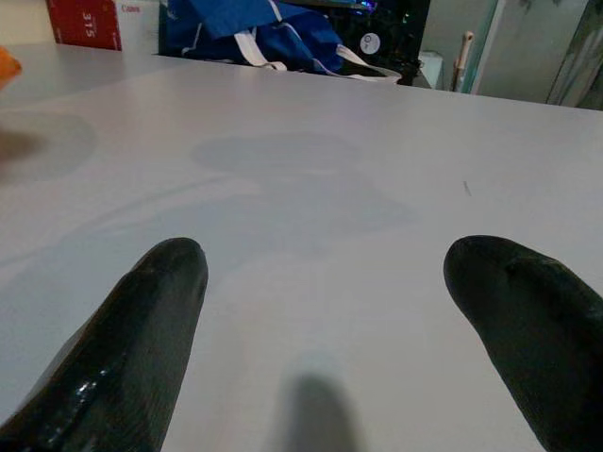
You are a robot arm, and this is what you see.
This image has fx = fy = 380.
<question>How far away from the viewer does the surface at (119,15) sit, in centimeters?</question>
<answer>72.0 cm</answer>
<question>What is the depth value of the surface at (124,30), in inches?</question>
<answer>29.0 in</answer>
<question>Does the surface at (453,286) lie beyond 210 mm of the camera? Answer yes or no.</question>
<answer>no</answer>
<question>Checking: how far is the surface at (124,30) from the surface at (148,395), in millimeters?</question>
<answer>849 mm</answer>
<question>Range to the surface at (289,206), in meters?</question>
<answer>0.231 m</answer>
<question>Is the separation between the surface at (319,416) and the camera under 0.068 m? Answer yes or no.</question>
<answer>no</answer>
